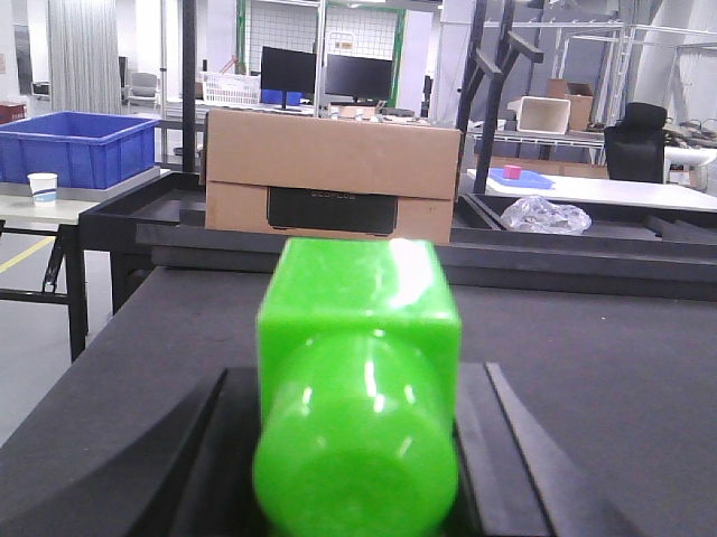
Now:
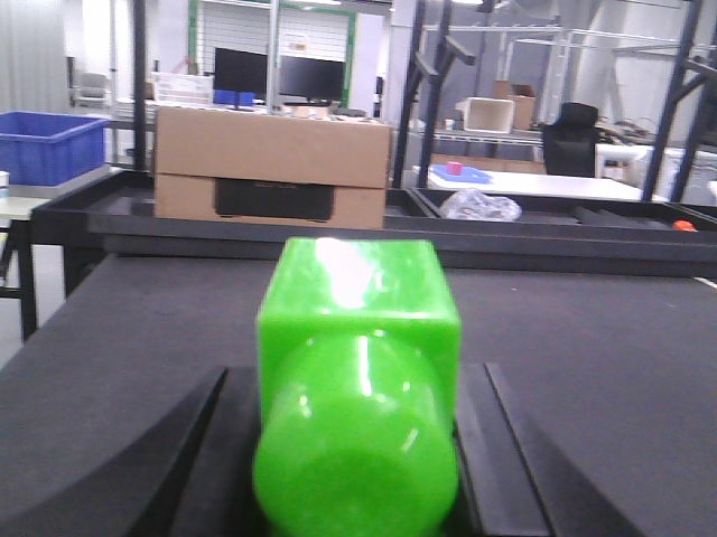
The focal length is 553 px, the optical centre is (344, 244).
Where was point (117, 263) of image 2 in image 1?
[165, 277]
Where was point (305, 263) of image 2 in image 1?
moved
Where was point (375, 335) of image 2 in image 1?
moved
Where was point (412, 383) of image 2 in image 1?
moved
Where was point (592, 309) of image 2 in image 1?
[692, 342]
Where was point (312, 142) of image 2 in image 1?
[374, 148]
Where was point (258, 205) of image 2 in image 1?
[314, 216]
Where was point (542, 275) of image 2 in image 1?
[628, 299]
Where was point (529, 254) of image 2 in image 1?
[614, 275]
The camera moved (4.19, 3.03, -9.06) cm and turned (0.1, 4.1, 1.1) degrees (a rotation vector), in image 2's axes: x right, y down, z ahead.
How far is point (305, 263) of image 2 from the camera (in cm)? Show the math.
Same point in image 1: it moved, so can't triangulate
Depth by eye ≈ 11.1 cm
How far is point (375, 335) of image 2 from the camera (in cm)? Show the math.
Same point in image 1: it moved, so can't triangulate
Depth by eye ≈ 9.3 cm
